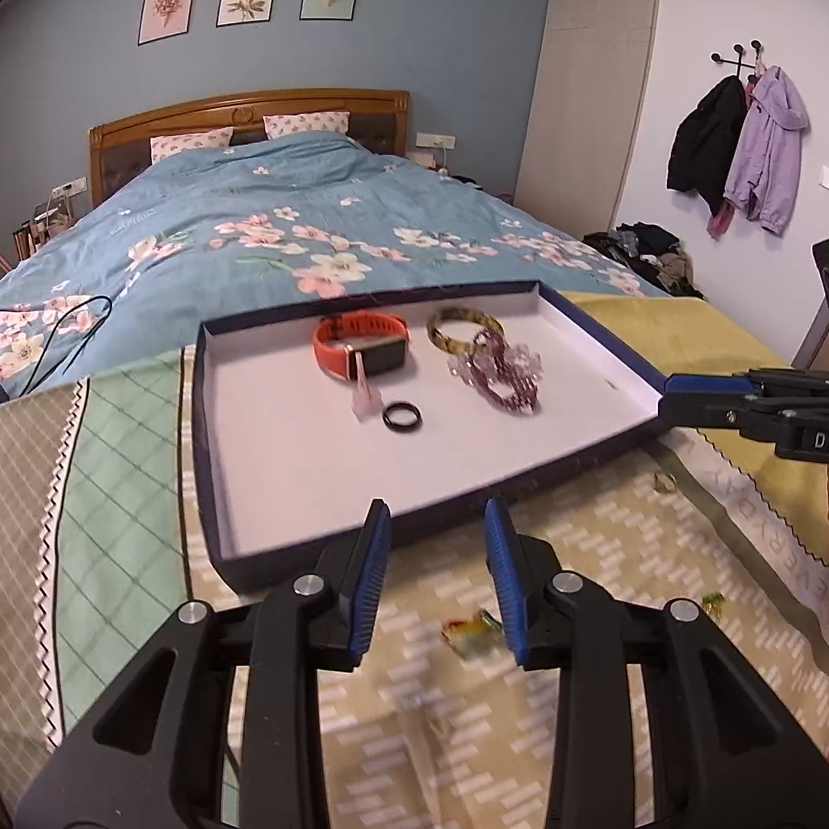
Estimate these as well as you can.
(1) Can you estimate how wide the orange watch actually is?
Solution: 2.5 inches
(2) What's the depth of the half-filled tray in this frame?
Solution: 7.6 inches
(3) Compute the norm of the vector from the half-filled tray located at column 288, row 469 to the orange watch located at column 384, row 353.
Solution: 3.9 inches
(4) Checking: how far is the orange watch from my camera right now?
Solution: 9.9 inches
